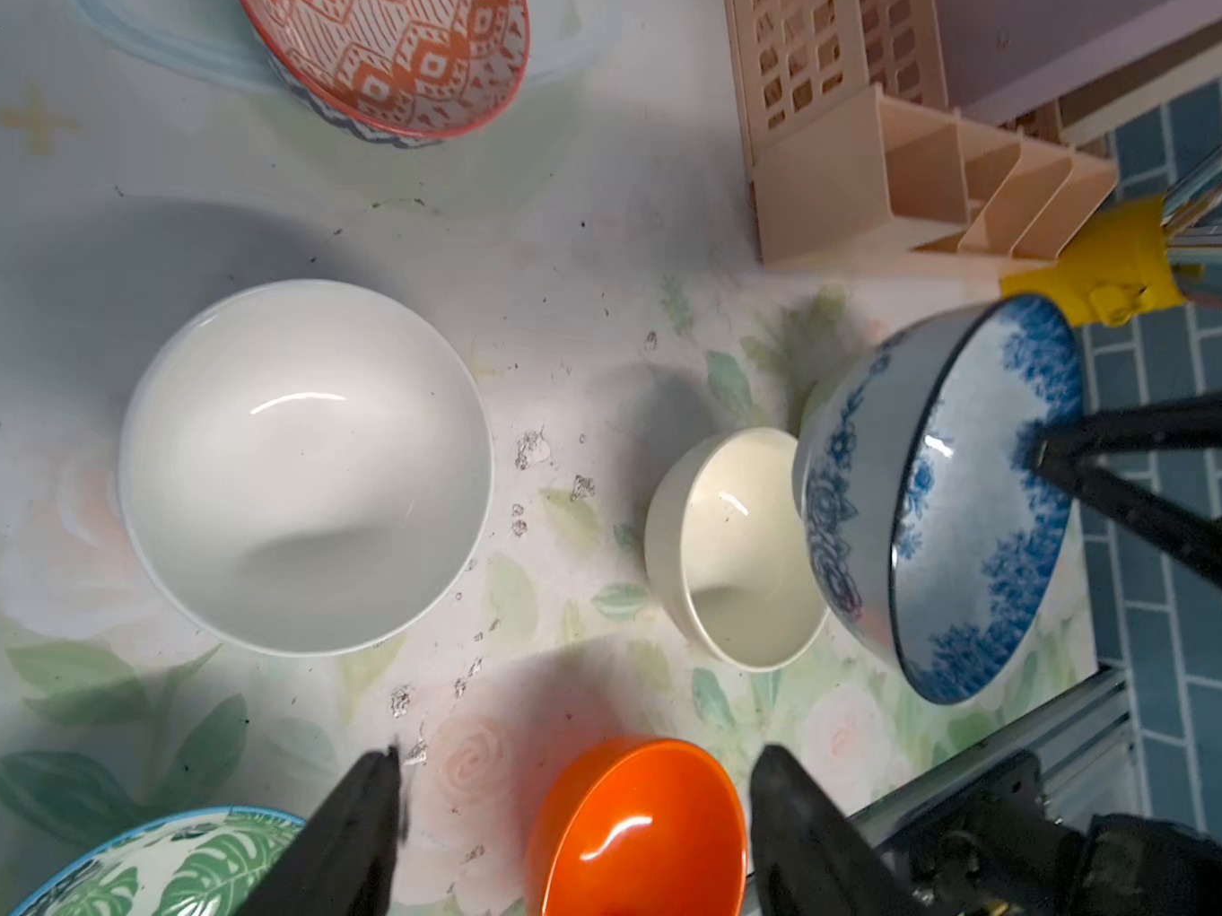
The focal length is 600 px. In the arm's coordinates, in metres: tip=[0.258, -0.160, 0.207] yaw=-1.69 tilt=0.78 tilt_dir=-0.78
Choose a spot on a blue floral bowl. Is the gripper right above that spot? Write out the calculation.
Blue floral bowl: at (930, 518)
Where the gripper would land: (364, 607)
Error right in the image: about 0.190 m
Error up in the image: about 0.028 m
Image right, in the arm's axes = (cos(yaw), sin(yaw)) = (cos(-1.69), sin(-1.69)) = (-0.119, -0.993)
Image up, in the arm's axes = (-sin(yaw), cos(yaw)) = (0.993, -0.119)
Move = error right * image right + error up * image up = 0.190 * (-0.119, -0.993) + 0.028 * (0.993, -0.119) = (0.005, -0.192) m
New position = tip + move = (0.258, -0.160) + (0.005, -0.192) = (0.263, -0.352) m
Distance to move = sqrt(0.005^2 + (-0.192)^2) = 0.192 m
Lined up (within 0.02 m)? 0.192 >= 0.02, so no
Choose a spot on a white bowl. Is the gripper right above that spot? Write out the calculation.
White bowl: at (302, 435)
Where the gripper would land: (364, 607)
Error right in the image: about -0.018 m
Error up in the image: about 0.060 m
Image right, in the arm's axes = (cos(yaw), sin(yaw)) = (cos(-1.69), sin(-1.69)) = (-0.119, -0.993)
Image up, in the arm's axes = (-sin(yaw), cos(yaw)) = (0.993, -0.119)
Move = error right * image right + error up * image up = -0.018 * (-0.119, -0.993) + 0.060 * (0.993, -0.119) = (0.062, 0.011) m
New position = tip + move = (0.258, -0.160) + (0.062, 0.011) = (0.320, -0.149) m
Distance to move = sqrt(0.062^2 + 0.011^2) = 0.063 m
Lined up (within 0.02 m)? 0.063 >= 0.02, so no
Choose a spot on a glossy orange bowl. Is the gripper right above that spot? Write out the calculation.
Glossy orange bowl: at (637, 842)
Where the gripper would land: (364, 607)
Error right in the image: about 0.147 m
Error up in the image: about -0.129 m
Image right, in the arm's axes = (cos(yaw), sin(yaw)) = (cos(-1.69), sin(-1.69)) = (-0.119, -0.993)
Image up, in the arm's axes = (-sin(yaw), cos(yaw)) = (0.993, -0.119)
Move = error right * image right + error up * image up = 0.147 * (-0.119, -0.993) + (-0.129) * (0.993, -0.119) = (-0.146, -0.131) m
New position = tip + move = (0.258, -0.160) + (-0.146, -0.131) = (0.112, -0.291) m
Distance to move = sqrt((-0.146)^2 + (-0.131)^2) = 0.196 m
Lined up (within 0.02 m)? 0.196 >= 0.02, so no
